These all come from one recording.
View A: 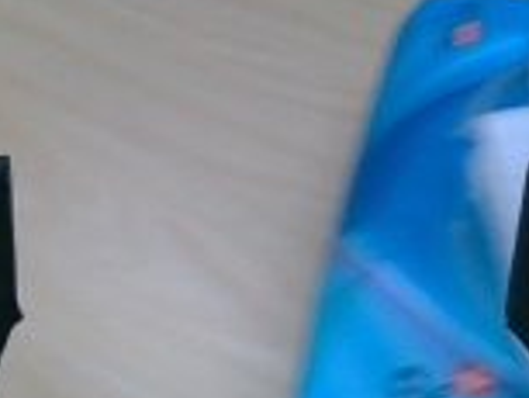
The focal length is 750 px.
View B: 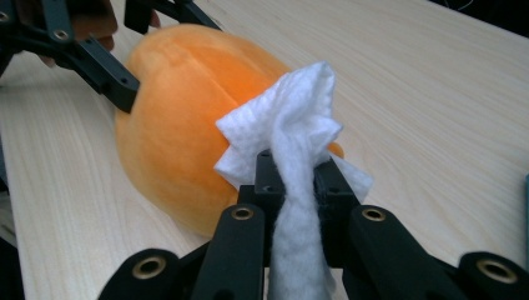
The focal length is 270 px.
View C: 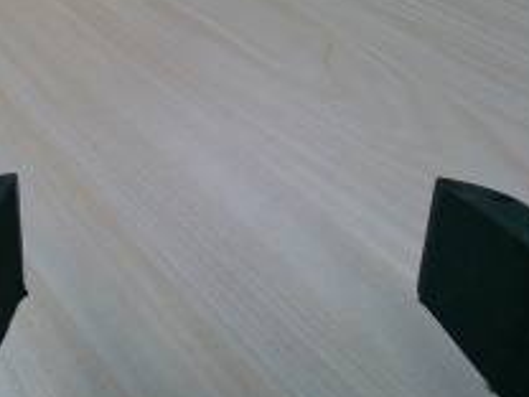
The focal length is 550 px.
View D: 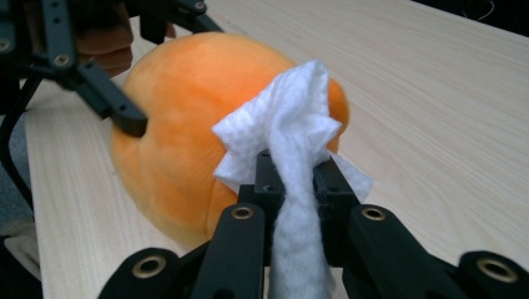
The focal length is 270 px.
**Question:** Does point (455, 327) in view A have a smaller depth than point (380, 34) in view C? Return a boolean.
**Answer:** True

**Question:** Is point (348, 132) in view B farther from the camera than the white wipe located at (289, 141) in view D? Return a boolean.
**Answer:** True

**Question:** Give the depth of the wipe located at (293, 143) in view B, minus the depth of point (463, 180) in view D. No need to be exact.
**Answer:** -5 inches.

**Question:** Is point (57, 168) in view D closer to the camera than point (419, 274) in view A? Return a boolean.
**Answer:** False

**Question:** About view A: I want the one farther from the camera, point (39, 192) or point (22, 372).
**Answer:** Point (39, 192).

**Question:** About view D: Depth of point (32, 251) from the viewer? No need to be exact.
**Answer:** 11 inches.

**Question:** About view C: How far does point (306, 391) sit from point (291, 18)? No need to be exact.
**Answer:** 6 inches.

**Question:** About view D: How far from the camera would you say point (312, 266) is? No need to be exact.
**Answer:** 3 inches.

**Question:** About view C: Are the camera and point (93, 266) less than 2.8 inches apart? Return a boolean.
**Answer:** False

